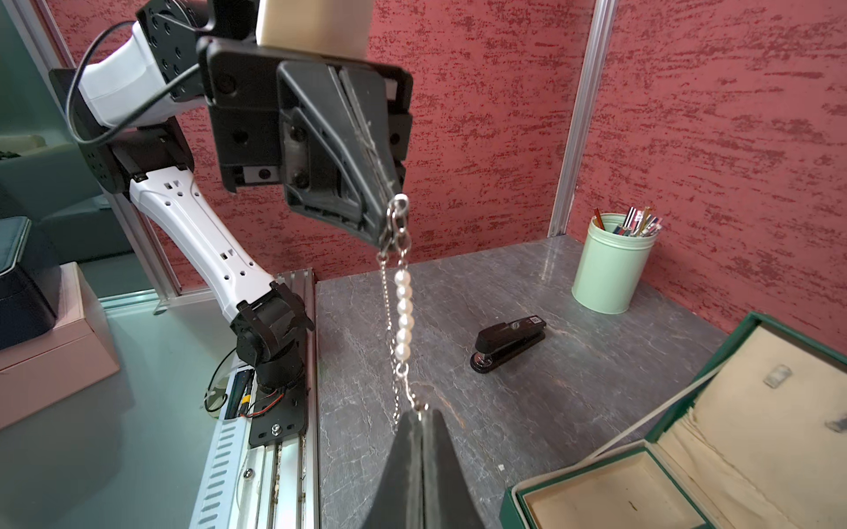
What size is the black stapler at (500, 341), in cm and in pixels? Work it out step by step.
Real size ~ 14.2 cm
Edges: (470, 360), (540, 318)
Apparent size = sqrt((540 - 470)**2 + (360 - 318)**2) = 82 px
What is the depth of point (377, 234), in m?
0.105
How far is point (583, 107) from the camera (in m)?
0.749
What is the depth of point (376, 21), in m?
0.560
